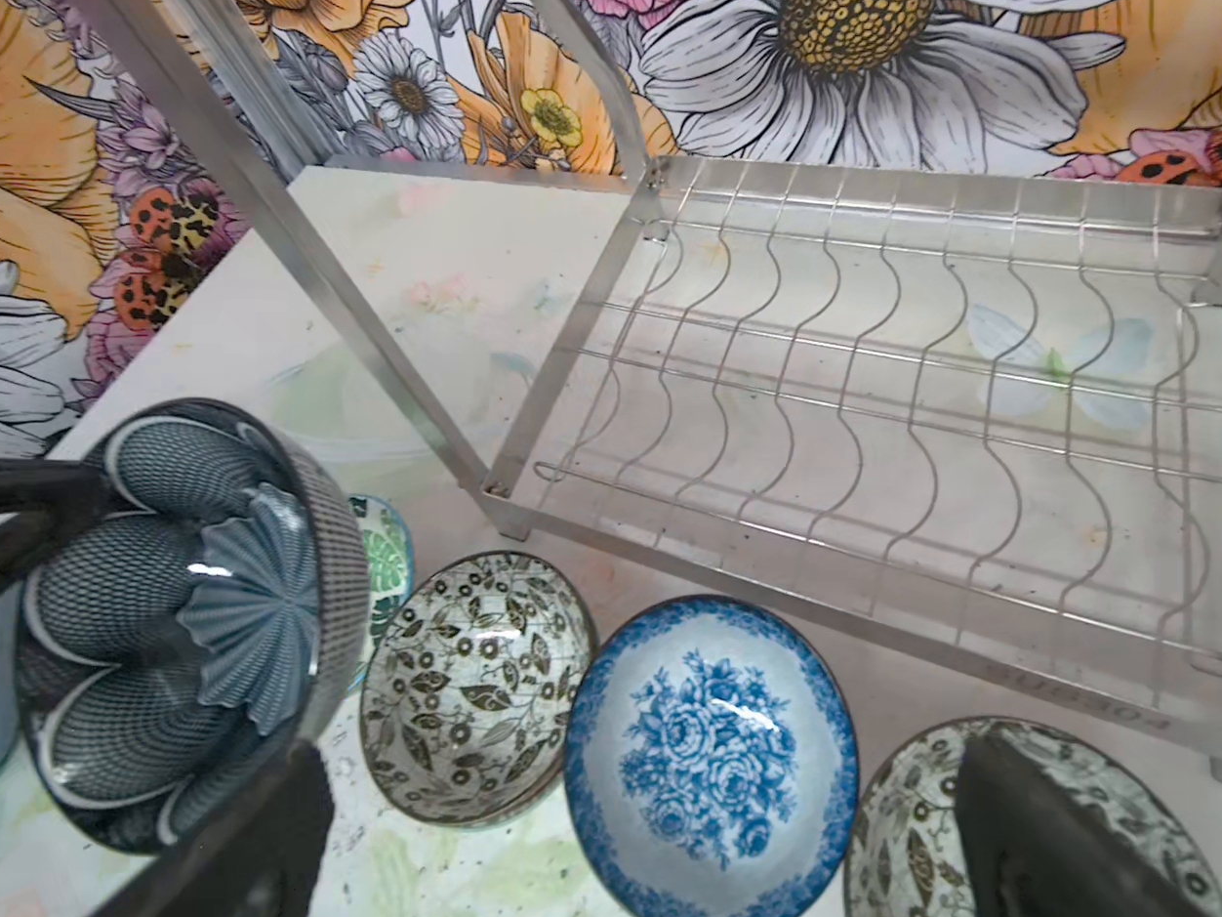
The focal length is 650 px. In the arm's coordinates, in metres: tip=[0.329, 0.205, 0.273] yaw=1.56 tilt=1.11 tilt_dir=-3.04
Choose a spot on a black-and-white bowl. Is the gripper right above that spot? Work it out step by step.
Black-and-white bowl: at (478, 688)
Spot straight below the gripper: (761, 863)
Error right in the picture ≈ -0.145 m
Error up in the picture ≈ 0.077 m
Picture right, in the arm's axes = (cos(yaw), sin(yaw)) = (cos(1.56), sin(1.56)) = (0.011, 1.000)
Picture up, in the arm's axes = (-sin(yaw), cos(yaw)) = (-1.000, 0.011)
Move = error right × picture right + error up × picture up = -0.145 × (0.011, 1.000) + 0.077 × (-1.000, 0.011) = (-0.079, -0.144) m
Goal = tip + move = (0.329, 0.205) + (-0.079, -0.144) = (0.250, 0.061) m
Length of the move = √((-0.079)² + (-0.144)²) = 0.164 m
Lined up (within 0.02 m)? 0.164 ≥ 0.02, so no
